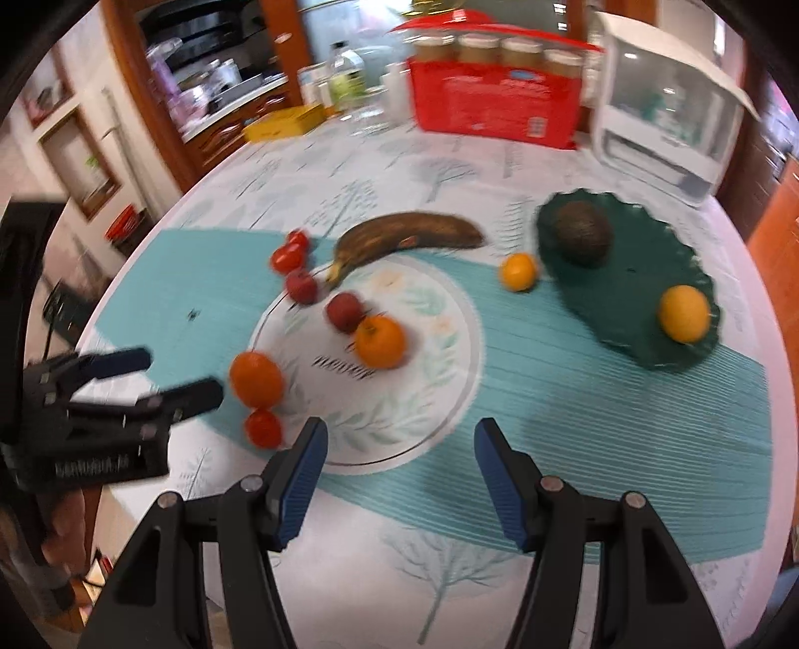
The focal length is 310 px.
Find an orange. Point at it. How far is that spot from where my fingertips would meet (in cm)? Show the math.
Where the fingertips would meet: at (403, 427), depth: about 12.9 cm
Orange: at (381, 343), depth: about 20.7 cm
Ahead = object depth - fingertip depth = 20.7 - 12.9 = 7.8 cm
Right of the fingertips: about -1.4 cm
Down from the fingertips: about -3.6 cm
Straight-line distance = sqrt(ahead^2 + right^2 + down^2) = sqrt(7.8^2 + (-1.4)^2 + (-3.6)^2) = 8.7 cm
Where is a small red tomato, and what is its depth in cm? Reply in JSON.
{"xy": [262, 427], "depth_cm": 19.3}
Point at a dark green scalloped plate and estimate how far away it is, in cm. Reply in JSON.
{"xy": [617, 296], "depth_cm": 23.2}
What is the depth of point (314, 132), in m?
0.523
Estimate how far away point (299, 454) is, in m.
0.092
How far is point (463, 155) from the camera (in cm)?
39.1
